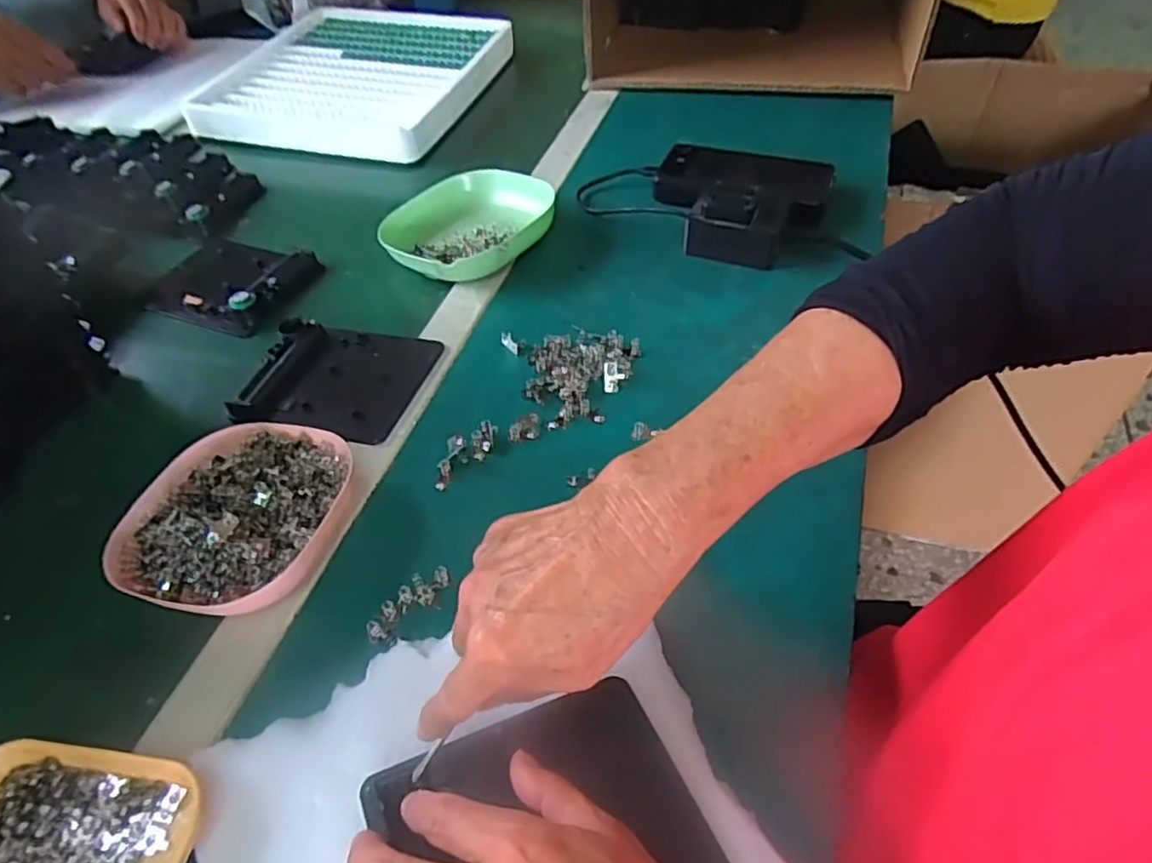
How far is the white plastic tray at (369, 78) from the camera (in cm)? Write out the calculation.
Opposite edges: (183, 115), (512, 28)
Physical span ≈ 41.6 cm
Apparent span = √((512 - 183)² + (115 - 28)²) = 340 px
Focal length ≈ 670 px
Depth = focal length · physical span / apparent span = 670 · 41.6 / 340 = 82.0 cm
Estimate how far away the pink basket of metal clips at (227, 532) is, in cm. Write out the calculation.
Opposite edges: (119, 521), (349, 521)
Physical span ≈ 14.1 cm
Apparent span = 349 - 119 = 230 px
Depth = focal length · physical span / apparent span = 670 · 14.1 / 230 = 41.1 cm
